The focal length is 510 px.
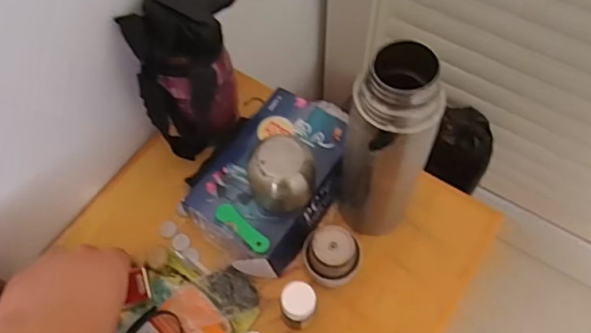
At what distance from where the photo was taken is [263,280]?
1.604ft

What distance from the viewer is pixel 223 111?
0.515 metres

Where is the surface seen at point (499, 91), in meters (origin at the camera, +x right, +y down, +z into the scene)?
(0.316, -0.116, 0.803)

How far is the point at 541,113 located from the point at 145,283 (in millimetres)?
637

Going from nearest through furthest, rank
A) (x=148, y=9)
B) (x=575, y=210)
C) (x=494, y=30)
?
(x=148, y=9), (x=494, y=30), (x=575, y=210)

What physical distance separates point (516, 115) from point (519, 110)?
15 millimetres

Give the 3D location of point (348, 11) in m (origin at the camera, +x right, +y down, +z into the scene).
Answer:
(0.076, -0.222, 0.736)

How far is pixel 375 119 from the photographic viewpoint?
0.351 meters

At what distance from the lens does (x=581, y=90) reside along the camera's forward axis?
72.9 centimetres

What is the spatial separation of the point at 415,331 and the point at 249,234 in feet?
0.564

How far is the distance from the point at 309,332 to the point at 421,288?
0.113 metres

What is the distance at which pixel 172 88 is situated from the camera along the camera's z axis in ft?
1.549

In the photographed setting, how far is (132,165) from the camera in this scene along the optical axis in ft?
1.819

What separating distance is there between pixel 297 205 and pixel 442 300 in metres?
0.162

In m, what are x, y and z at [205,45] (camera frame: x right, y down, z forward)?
(-0.077, -0.103, 0.434)

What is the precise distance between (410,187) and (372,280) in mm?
100

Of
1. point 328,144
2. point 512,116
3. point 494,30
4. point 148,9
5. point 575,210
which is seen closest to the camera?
point 148,9

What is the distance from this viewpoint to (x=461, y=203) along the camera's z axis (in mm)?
524

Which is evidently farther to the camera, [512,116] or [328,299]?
[512,116]

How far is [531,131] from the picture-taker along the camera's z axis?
84.0 cm

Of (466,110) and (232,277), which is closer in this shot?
(232,277)

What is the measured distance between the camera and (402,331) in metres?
0.457
